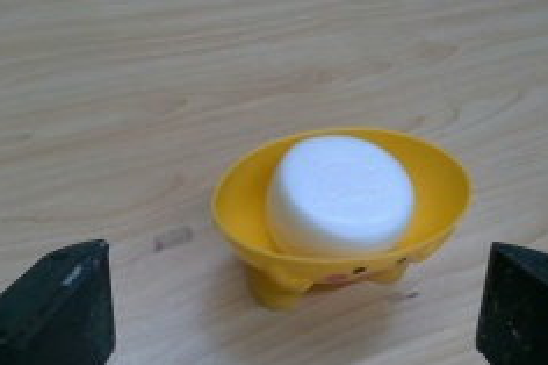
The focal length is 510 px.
**Question:** Do you have the yellow bowl in sight?
**Answer:** yep

**Question:** Find a white round puck and give the pixel.
**Answer:** (337, 191)

